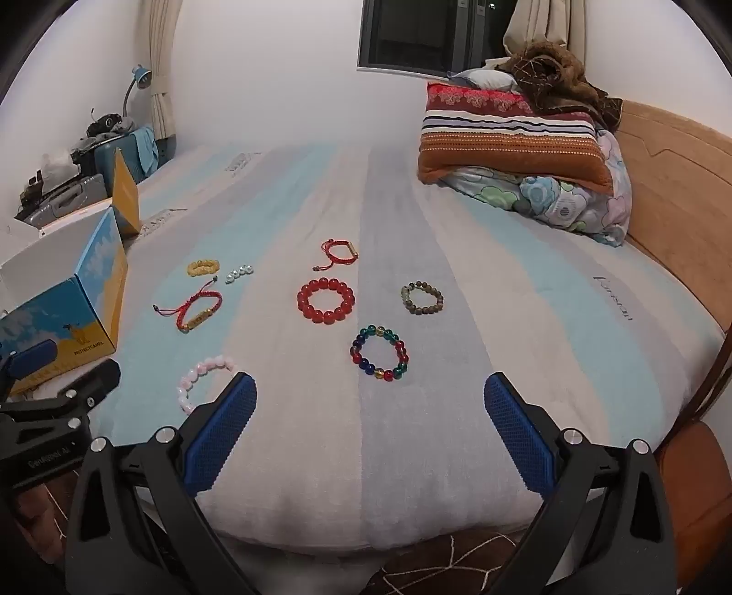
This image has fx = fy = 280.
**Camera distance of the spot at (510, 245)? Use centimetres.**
55.0 cm

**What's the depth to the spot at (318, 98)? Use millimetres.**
1022 mm

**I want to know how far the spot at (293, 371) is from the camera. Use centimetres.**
25.6 cm

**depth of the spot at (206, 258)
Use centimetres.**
39.7 cm

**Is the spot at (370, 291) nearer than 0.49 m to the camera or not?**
yes

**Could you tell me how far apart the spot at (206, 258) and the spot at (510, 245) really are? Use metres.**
0.589 m

